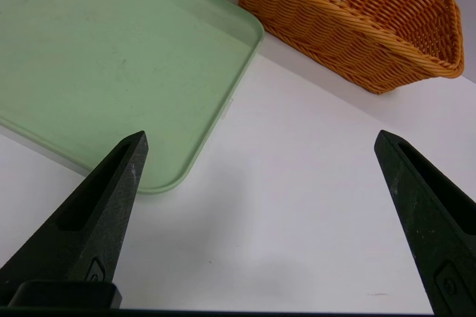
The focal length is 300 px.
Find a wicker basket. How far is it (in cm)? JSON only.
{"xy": [382, 35], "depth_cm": 29.9}
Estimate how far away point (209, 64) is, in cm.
32.3
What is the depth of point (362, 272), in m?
0.264
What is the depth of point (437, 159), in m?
0.369
